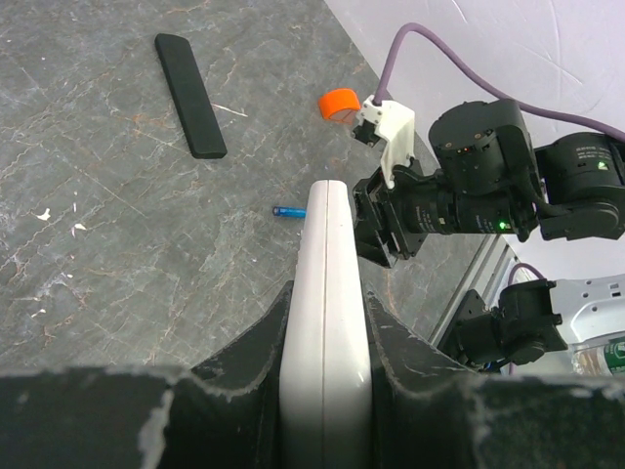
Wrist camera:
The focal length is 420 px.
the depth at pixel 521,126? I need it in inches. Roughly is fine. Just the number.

12

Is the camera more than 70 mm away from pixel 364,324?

yep

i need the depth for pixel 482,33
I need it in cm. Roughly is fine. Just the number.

67

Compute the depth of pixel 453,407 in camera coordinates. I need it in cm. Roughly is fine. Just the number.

3

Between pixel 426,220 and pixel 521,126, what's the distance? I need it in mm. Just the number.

125

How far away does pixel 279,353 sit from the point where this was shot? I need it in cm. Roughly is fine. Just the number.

9

